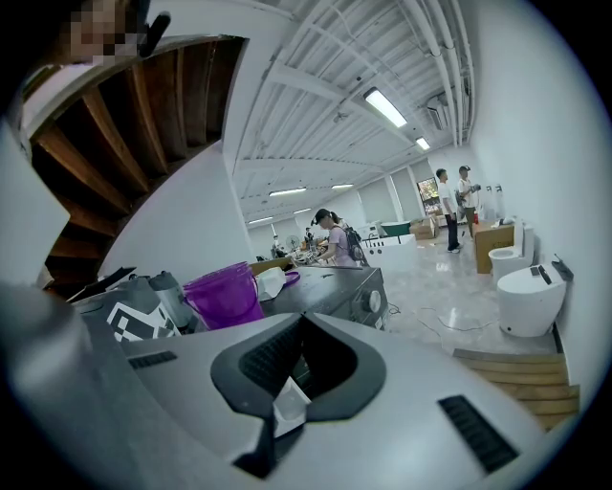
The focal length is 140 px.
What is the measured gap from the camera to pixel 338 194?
5.137 m

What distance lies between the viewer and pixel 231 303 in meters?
0.259

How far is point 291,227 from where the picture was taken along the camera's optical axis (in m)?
5.089

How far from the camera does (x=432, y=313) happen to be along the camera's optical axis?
128.8 cm

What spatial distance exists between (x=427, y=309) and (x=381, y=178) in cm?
446.3

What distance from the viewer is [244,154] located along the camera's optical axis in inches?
82.74

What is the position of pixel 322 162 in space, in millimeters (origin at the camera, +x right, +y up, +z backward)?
(375, 2049, -3345)

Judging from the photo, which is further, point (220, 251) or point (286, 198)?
point (286, 198)

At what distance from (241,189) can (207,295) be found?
3701 millimetres

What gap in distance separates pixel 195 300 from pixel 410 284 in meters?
2.723

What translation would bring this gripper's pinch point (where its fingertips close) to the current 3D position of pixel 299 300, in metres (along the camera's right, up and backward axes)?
(-0.017, -0.122, -0.312)

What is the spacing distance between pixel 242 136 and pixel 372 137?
9.041ft

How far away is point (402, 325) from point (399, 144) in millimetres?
4257

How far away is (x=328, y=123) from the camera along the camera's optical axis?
1959 millimetres

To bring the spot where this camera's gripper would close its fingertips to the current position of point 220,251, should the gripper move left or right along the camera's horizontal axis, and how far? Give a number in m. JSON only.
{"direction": "left", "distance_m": 0.989}

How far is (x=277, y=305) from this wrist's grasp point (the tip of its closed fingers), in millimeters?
365

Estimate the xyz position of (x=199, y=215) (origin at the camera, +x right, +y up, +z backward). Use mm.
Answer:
(-1203, 306, -1363)

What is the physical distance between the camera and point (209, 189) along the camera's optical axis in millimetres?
1444

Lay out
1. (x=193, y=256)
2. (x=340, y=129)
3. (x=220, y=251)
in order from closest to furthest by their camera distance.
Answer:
(x=193, y=256) < (x=220, y=251) < (x=340, y=129)

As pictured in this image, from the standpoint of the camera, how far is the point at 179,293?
0.903 metres

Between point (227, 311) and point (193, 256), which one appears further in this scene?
point (193, 256)

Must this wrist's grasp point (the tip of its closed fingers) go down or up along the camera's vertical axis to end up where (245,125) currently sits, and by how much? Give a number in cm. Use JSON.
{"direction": "up", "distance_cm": 136.7}

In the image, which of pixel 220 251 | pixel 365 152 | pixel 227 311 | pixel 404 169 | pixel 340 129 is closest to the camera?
pixel 227 311

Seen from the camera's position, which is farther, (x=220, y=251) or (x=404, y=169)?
(x=404, y=169)

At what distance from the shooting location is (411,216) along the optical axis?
4328mm

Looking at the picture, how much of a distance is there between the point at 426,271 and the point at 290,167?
11.343 feet

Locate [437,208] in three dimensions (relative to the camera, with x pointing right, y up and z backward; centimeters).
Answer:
(422.0, 114.7, -368.5)
